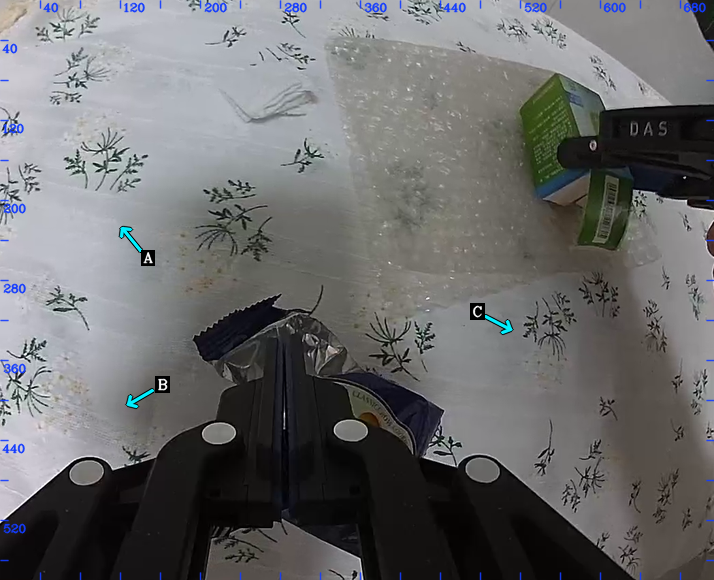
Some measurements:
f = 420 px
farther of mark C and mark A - Mark C.
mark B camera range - 15.6 cm.
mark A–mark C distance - 20.9 cm.
